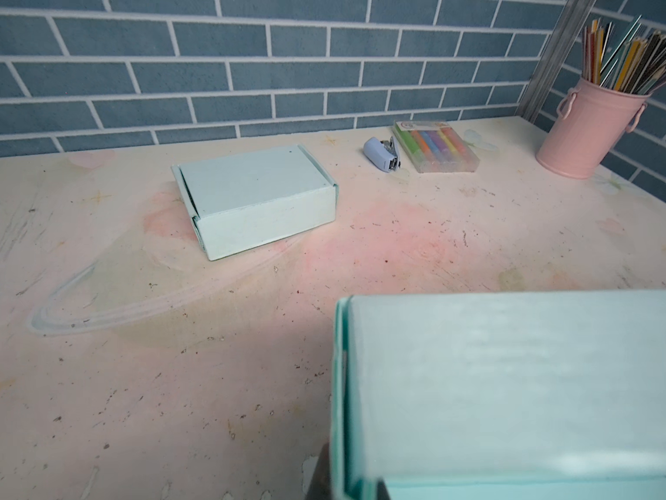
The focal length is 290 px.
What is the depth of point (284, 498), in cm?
18.2
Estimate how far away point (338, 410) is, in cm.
6.6
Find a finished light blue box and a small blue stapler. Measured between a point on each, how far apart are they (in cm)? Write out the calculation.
Finished light blue box: pixel (257, 196), depth ~ 30.4 cm
Small blue stapler: pixel (382, 153), depth ~ 43.5 cm
Offset in the image plane ~ 17.6 cm
Depth offset = 43.5 - 30.4 = 13.1 cm
Straight-line distance = sqrt(offset in the image plane**2 + depth offset**2) = sqrt(17.6**2 + 13.1**2) = 21.9 cm
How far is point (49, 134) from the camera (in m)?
0.416
